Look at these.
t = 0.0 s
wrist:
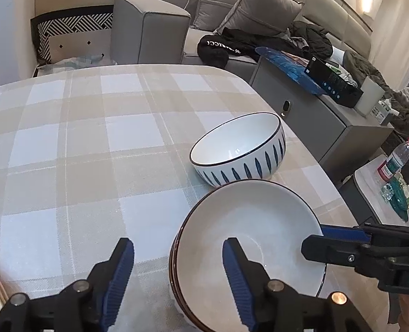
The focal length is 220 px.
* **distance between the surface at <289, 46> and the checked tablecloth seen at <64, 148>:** 1340 millimeters.
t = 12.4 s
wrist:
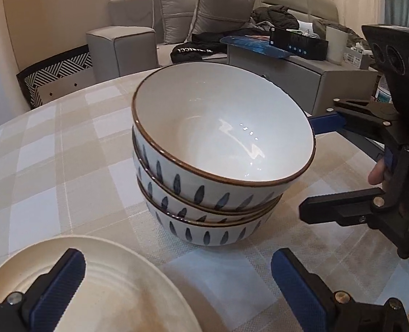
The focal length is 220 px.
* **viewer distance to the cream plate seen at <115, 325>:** 125 millimeters.
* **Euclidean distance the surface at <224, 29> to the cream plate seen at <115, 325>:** 1463 millimeters.
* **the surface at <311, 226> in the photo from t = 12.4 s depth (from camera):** 205 millimeters.
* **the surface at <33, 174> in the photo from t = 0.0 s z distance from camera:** 213 millimeters.
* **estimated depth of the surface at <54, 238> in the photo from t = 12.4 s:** 143 millimeters.
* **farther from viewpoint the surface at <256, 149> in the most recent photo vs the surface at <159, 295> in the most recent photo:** The surface at <256, 149> in the most recent photo.
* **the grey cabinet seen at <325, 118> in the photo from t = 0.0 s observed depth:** 584 millimeters.
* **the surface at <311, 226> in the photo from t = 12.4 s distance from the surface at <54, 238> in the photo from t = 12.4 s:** 240 millimeters.
